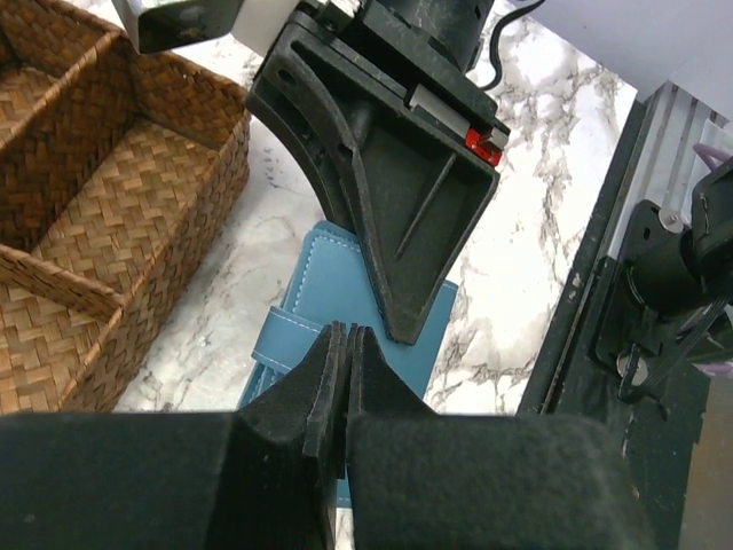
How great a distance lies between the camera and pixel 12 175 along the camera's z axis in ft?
0.786

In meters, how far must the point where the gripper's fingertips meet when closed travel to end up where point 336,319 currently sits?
0.030

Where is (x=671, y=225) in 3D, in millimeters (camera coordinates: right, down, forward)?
(306, -56, 451)

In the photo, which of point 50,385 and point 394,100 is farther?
point 50,385

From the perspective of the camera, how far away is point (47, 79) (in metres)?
0.328

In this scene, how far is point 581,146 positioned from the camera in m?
0.471

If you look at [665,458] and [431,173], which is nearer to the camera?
[431,173]

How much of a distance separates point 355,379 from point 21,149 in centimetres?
25.0

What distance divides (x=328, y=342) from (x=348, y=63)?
0.317 ft

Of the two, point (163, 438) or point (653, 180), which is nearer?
point (163, 438)

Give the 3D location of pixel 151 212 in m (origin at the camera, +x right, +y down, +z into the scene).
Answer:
(-0.153, -0.048, 0.313)

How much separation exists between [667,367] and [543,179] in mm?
198

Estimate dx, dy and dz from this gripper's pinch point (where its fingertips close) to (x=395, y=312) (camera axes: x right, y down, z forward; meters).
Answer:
(0.017, -0.006, 0.033)

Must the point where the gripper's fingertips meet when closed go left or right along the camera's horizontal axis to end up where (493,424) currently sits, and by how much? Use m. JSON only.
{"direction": "right", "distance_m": 0.016}

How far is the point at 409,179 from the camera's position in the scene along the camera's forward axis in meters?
0.183

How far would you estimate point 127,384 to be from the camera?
0.264 metres

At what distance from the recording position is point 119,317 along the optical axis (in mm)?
211

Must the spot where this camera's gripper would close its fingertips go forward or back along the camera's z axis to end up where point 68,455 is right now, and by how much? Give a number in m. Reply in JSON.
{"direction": "back", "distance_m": 0.117}

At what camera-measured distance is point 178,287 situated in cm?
27.8

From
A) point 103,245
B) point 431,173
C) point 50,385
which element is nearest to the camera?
point 431,173

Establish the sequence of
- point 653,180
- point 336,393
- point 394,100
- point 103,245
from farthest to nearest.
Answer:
point 653,180 → point 103,245 → point 394,100 → point 336,393

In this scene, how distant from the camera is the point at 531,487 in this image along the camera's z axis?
0.030 meters

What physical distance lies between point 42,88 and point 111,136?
0.069 metres

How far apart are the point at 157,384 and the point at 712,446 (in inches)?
17.02

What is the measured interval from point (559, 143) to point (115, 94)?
0.403m

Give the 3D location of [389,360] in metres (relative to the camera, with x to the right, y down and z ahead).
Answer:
(0.008, 0.033, 0.189)

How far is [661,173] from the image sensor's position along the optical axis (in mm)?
492
